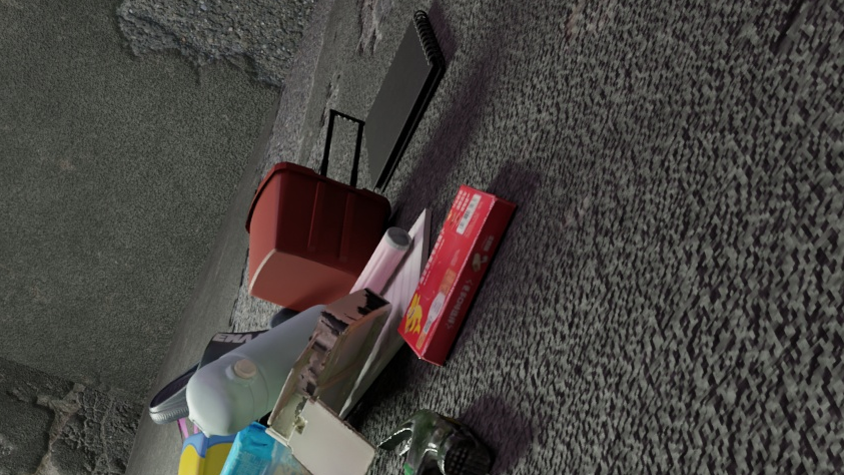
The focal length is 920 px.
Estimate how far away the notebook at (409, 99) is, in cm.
113.4
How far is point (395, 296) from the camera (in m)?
0.90
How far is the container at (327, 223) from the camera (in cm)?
100.7
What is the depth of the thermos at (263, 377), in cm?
85.5
